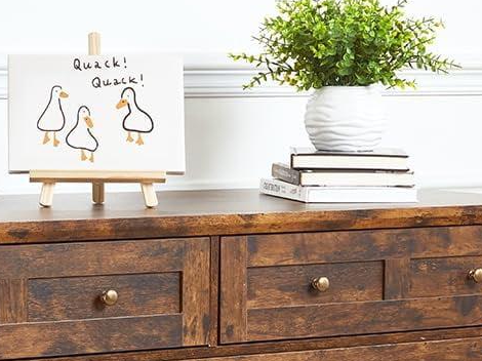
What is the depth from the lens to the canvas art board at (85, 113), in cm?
276.6
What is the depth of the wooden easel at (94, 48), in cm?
277.1
